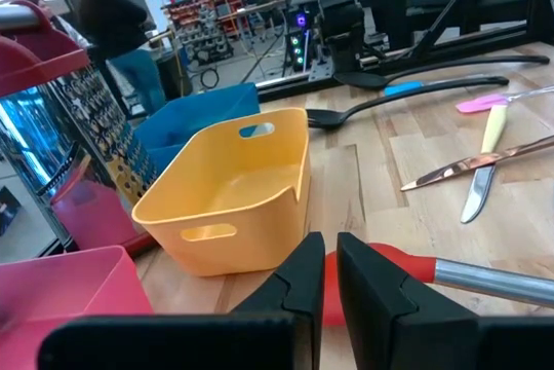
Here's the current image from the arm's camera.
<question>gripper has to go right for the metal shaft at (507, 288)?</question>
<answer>Yes.</answer>
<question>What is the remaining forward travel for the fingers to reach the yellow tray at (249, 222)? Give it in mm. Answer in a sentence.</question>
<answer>It's 145 millimetres.</answer>
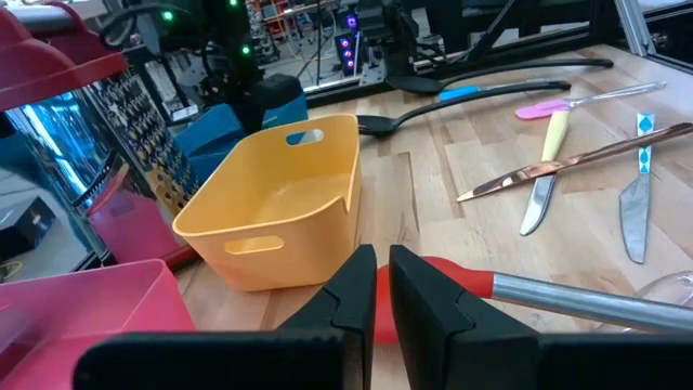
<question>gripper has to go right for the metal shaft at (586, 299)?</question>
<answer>Yes.</answer>
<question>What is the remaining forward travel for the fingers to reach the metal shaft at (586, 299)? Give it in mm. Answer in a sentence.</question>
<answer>It's 62 millimetres.</answer>
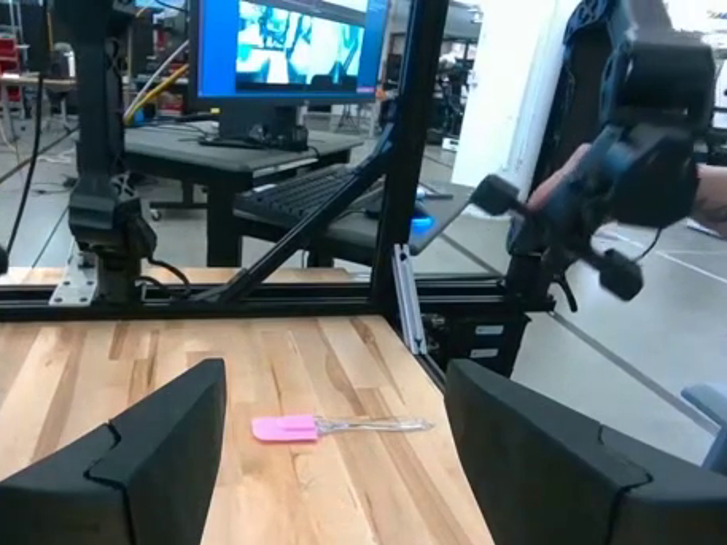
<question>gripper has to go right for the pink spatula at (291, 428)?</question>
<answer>No.</answer>
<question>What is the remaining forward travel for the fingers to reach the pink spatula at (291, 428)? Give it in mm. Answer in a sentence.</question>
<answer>It's 316 millimetres.</answer>
